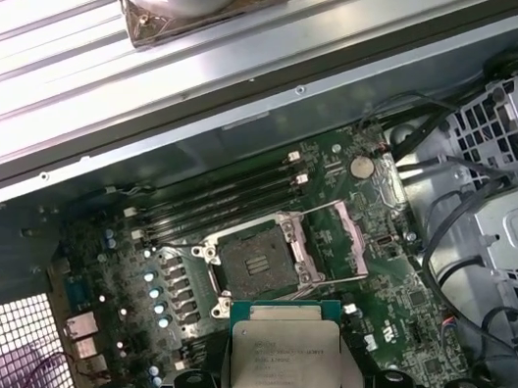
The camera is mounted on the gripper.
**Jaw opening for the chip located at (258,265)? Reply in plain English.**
Roughly 5.8 centimetres.

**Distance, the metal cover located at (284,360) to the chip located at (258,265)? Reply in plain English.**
I get 18.5 centimetres.

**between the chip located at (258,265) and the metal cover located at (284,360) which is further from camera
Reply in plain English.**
The chip.

